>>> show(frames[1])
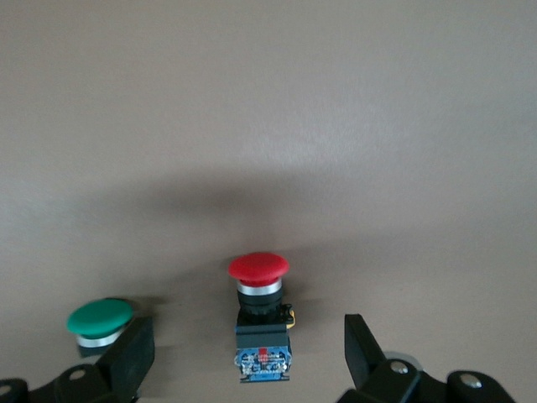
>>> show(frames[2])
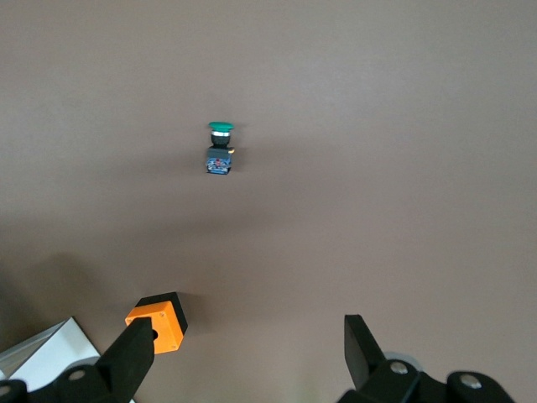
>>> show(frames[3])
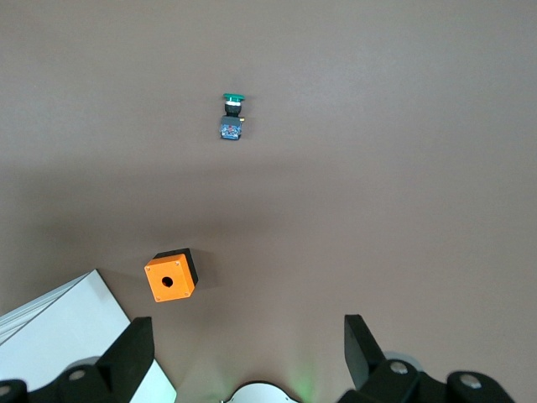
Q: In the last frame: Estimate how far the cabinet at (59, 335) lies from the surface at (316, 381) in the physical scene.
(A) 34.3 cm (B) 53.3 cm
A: (B) 53.3 cm
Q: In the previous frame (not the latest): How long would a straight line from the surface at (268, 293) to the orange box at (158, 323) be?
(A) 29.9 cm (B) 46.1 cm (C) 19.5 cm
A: (C) 19.5 cm
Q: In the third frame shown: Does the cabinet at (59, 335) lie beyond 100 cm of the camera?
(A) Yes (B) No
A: (B) No
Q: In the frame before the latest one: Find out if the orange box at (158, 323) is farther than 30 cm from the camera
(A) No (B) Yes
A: (B) Yes
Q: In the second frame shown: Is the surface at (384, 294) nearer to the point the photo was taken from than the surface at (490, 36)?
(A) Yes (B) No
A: (B) No
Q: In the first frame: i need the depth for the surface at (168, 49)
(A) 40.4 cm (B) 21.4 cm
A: (B) 21.4 cm
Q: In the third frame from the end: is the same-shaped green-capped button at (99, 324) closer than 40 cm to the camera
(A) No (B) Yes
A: (B) Yes
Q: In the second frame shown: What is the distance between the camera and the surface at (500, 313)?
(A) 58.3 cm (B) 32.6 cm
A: (A) 58.3 cm
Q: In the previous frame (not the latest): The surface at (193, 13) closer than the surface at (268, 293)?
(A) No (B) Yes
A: (B) Yes
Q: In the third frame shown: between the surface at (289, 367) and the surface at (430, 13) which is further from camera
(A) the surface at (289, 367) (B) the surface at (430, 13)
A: (A) the surface at (289, 367)
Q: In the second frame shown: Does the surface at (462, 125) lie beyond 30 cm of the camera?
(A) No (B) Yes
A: (B) Yes
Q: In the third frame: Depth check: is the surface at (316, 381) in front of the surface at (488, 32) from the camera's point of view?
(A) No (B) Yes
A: (A) No
